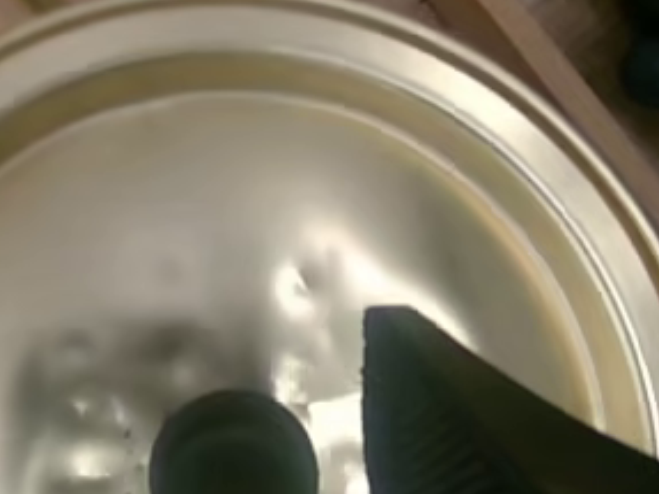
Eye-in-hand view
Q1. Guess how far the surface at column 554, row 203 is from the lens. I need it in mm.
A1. 165 mm.

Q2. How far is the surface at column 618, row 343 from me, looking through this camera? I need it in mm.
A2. 167 mm.

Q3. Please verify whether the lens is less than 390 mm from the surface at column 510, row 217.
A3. Yes.

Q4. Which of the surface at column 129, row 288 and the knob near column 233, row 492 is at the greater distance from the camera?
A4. The surface at column 129, row 288.

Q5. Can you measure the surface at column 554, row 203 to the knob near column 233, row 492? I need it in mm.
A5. 77 mm.

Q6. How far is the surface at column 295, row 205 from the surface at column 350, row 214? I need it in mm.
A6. 10 mm.

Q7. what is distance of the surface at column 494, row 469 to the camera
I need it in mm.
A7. 84 mm.

